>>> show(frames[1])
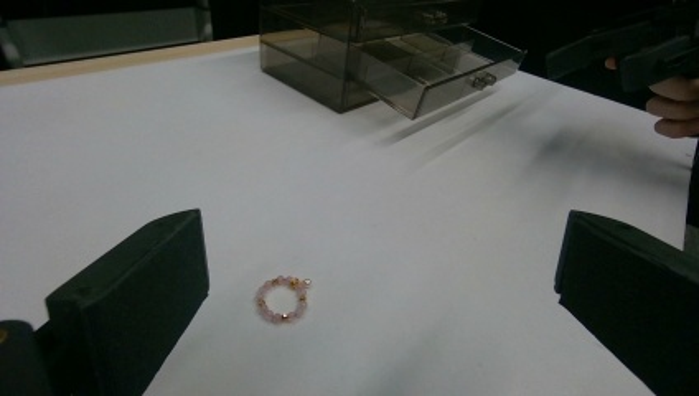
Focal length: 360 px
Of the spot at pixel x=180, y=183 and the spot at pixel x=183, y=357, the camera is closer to the spot at pixel x=183, y=357.
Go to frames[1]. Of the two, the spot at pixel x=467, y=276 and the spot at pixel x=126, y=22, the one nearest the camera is the spot at pixel x=467, y=276.
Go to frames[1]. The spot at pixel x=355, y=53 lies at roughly 33 cm from the camera.
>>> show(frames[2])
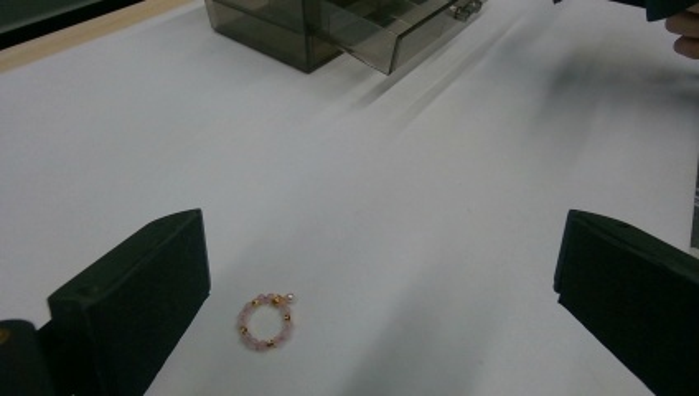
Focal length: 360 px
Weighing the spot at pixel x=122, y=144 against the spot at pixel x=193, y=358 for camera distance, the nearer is the spot at pixel x=193, y=358.
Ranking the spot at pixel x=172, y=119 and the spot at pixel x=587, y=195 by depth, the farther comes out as the spot at pixel x=172, y=119.
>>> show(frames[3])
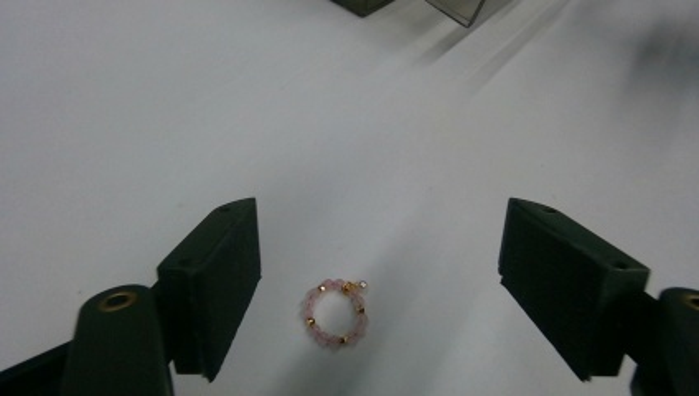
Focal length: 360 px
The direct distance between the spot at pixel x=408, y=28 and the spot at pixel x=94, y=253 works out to 25 cm.
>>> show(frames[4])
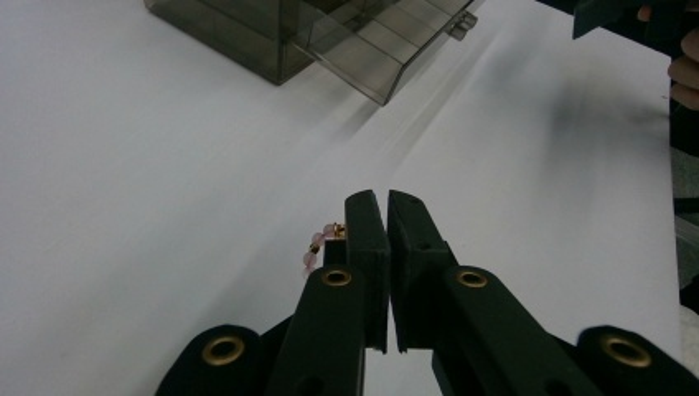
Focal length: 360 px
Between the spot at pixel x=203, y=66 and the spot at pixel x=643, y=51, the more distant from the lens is the spot at pixel x=643, y=51.
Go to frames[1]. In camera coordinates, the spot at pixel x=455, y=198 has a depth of 28 cm.
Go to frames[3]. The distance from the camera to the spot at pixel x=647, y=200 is 20 cm.
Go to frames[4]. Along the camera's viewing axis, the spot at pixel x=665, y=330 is 21 cm out.
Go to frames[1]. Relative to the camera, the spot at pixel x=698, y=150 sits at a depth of 41 cm.
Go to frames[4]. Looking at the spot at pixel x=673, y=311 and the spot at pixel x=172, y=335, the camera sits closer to the spot at pixel x=172, y=335.
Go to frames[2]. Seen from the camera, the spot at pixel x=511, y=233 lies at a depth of 22 cm.
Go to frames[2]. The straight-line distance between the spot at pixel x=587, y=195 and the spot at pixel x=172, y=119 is 30 cm.
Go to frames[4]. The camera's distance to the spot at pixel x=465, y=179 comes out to 25 cm.
